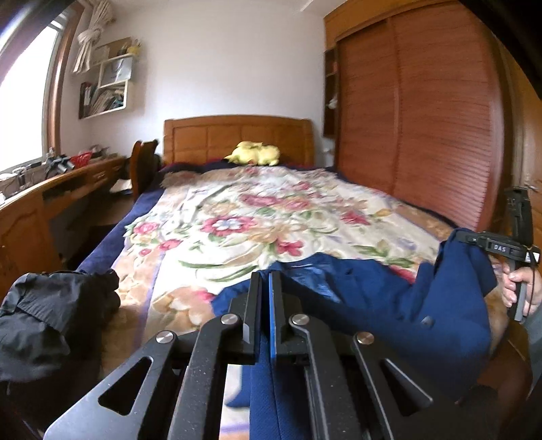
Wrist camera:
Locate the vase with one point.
Not found
Compute the depth of the bed near (x=237, y=217) in camera coordinates.
0.77 m
Check whether the distance from the camera to the wardrobe near (x=423, y=118) is below 0.4 m.
No
